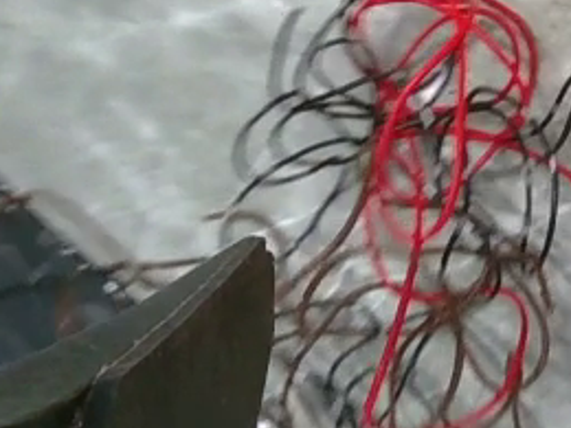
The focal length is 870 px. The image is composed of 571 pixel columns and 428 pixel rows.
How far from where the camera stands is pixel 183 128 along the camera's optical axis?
28.5 cm

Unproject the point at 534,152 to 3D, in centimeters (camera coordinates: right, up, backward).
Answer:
(6.5, 1.6, -22.0)

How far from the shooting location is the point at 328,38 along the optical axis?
24.9 centimetres

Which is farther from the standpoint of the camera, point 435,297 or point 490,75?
point 435,297

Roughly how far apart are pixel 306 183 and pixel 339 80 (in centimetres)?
3.3

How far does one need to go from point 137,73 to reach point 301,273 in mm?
85

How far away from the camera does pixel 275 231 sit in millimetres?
273

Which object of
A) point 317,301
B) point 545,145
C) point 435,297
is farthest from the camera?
point 317,301

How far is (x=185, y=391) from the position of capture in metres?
0.106

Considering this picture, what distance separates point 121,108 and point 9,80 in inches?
2.03

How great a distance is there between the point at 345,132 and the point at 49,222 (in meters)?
0.127

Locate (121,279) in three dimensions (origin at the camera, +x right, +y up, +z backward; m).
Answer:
(-0.054, -0.022, -0.312)

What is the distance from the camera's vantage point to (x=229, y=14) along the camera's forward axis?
0.266 meters

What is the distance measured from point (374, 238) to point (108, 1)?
11.9 centimetres

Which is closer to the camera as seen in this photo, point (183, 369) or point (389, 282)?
point (183, 369)

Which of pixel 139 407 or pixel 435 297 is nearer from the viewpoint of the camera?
pixel 139 407

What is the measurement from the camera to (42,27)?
31.0cm

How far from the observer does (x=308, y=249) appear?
0.267 metres

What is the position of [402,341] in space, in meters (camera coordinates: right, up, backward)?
(0.035, -0.037, -0.254)

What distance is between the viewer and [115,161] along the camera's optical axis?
30.4 centimetres

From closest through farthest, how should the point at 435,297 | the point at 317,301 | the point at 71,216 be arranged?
the point at 435,297 → the point at 317,301 → the point at 71,216

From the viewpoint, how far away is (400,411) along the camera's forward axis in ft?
0.851
